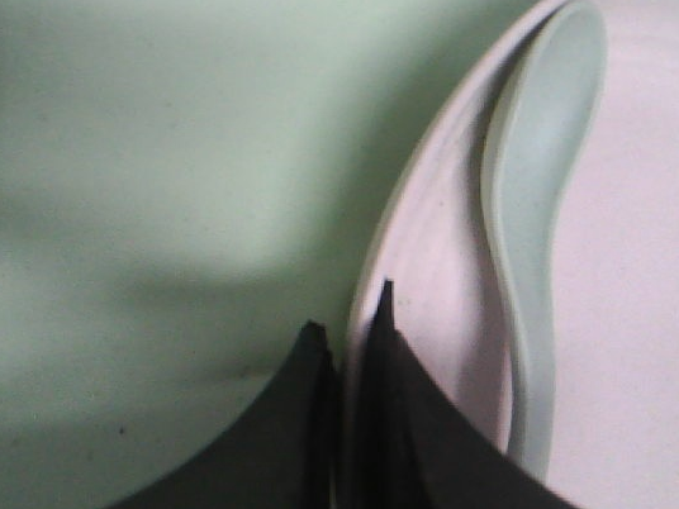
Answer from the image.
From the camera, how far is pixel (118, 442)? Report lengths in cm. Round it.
Around 12 cm.
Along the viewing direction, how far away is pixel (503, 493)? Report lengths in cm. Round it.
Around 7 cm.
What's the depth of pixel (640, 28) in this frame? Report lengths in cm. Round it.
Around 17 cm.
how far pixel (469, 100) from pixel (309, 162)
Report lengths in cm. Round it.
Around 4 cm.
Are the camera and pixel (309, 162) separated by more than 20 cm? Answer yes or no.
No.
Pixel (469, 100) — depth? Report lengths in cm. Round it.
Around 14 cm.
